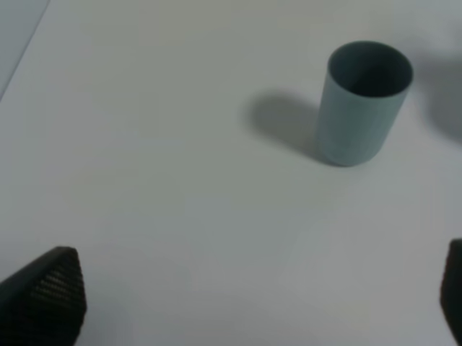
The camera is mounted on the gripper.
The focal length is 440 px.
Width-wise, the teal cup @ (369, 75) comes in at 6 cm.
